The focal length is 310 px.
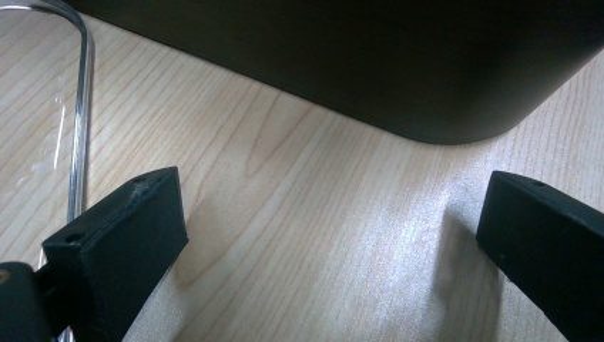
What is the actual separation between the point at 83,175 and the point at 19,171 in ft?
0.072

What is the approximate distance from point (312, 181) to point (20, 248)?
9.2cm

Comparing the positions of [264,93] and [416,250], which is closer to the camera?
[416,250]

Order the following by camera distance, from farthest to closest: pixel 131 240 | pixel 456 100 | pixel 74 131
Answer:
pixel 74 131, pixel 456 100, pixel 131 240

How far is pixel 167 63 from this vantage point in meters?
0.125

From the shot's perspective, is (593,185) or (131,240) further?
(593,185)

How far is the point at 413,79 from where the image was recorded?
0.280 ft

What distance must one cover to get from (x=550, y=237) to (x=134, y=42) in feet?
0.509

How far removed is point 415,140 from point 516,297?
0.184 feet

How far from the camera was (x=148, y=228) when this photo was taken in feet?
0.232

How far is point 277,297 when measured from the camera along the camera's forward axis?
0.088 m

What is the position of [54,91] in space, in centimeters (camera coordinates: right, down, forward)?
(-9.5, -3.1, 11.8)

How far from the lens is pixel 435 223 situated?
0.321 ft

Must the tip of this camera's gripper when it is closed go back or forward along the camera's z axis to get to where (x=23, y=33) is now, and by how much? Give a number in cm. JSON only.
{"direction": "forward", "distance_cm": 1.8}

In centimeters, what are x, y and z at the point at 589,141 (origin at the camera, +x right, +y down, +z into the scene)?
(10.3, -1.1, 11.0)

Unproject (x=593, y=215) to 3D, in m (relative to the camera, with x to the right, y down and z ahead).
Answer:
(0.057, 0.009, 0.060)

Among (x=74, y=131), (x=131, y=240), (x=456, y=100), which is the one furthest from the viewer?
(x=74, y=131)

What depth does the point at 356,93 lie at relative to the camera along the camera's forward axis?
10.1 cm

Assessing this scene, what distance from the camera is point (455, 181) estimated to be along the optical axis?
0.340 ft

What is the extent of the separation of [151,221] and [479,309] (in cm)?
9.1

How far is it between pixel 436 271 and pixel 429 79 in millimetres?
56

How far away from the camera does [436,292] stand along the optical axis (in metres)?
0.089

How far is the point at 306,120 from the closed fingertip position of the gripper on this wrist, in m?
0.027

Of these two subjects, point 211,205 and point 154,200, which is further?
point 211,205

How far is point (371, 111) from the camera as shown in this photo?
0.105 metres

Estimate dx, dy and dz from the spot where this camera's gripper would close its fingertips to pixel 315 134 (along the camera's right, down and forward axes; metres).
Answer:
(-0.005, -0.021, -0.003)

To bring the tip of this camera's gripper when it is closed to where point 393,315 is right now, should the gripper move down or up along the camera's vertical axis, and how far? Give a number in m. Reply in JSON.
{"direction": "down", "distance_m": 0.033}
